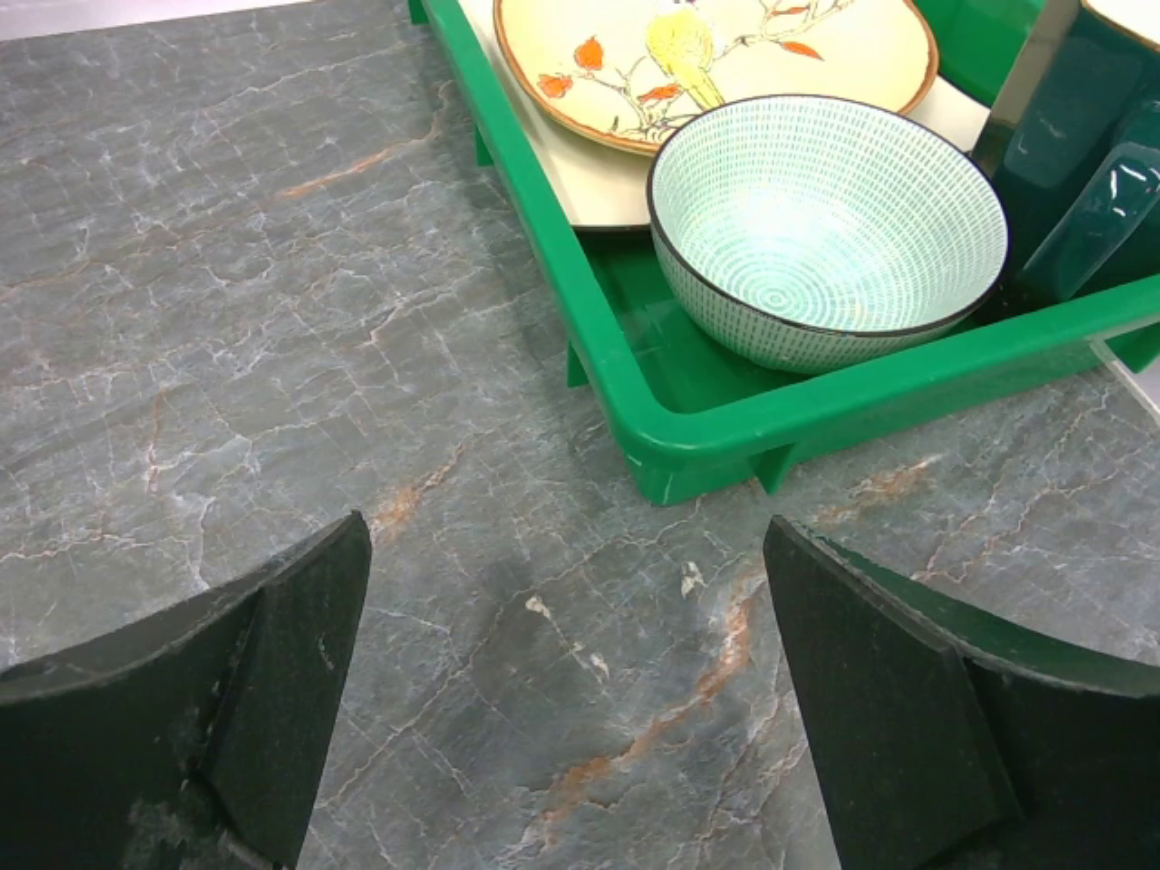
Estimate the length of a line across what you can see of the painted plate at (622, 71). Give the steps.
True size ≈ 17.9 cm
Edge pixels: (515, 77), (934, 77)
Apparent size = 934 - 515 = 419 px
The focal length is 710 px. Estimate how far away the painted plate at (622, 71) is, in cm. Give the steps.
Depth = focal length · true size / apparent size = 710 · 17.9 / 419 = 30.3 cm
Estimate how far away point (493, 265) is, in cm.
28.9
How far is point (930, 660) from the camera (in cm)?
8.4
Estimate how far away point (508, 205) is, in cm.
30.8
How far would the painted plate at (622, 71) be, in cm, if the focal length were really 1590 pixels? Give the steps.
Depth = focal length · true size / apparent size = 1590 · 17.9 / 419 = 67.9 cm
